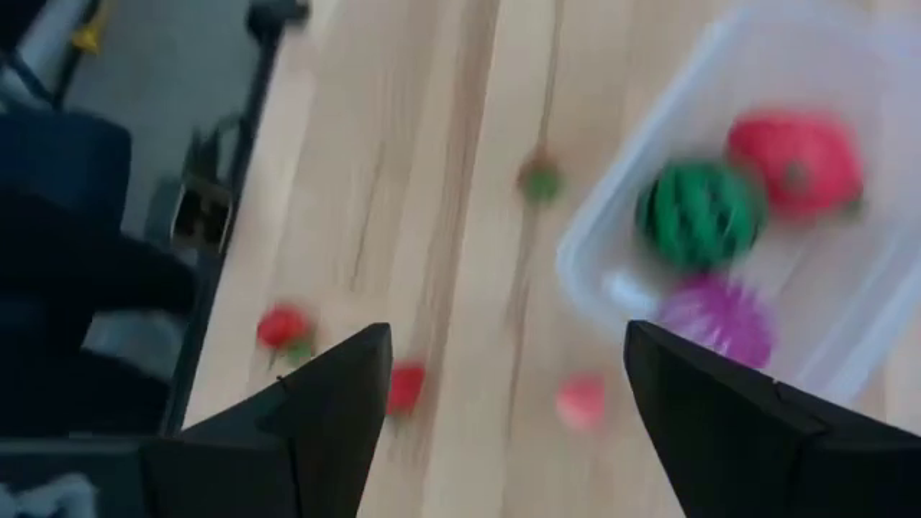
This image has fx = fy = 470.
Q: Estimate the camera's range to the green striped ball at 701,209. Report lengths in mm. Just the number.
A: 220
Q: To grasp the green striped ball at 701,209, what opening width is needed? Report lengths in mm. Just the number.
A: 54
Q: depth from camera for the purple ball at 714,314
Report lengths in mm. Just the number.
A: 224
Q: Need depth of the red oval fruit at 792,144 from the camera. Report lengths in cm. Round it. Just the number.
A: 23
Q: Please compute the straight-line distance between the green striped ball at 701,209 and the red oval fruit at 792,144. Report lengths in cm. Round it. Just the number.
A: 6
